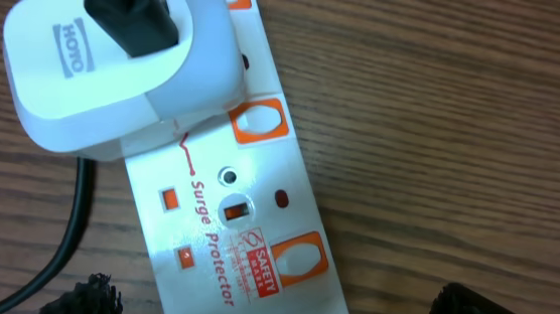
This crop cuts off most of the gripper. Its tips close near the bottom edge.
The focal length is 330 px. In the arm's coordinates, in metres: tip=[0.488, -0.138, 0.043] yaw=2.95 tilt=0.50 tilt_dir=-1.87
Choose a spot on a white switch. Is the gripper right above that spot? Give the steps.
White switch: at (300, 257)
Going straight down, the gripper lands at: (279, 280)
Gap right in the image ≈ 0.008 m
Gap up in the image ≈ 0.009 m
Image right, in the arm's axes = (cos(yaw), sin(yaw)) = (cos(2.95), sin(2.95)) = (-0.982, 0.190)
Image up, in the arm's axes = (-sin(yaw), cos(yaw)) = (-0.190, -0.982)
Move = gap right * image right + gap up * image up = 0.008 * (-0.982, 0.190) + 0.009 * (-0.190, -0.982) = (-0.010, -0.007) m
Target = tip + move = (0.488, -0.138) + (-0.010, -0.007) = (0.478, -0.145) m
Distance to move = sqrt((-0.010)^2 + (-0.007)^2) = 0.012 m
Lined up (within 0.02 m)? 0.012 < 0.02, so yes
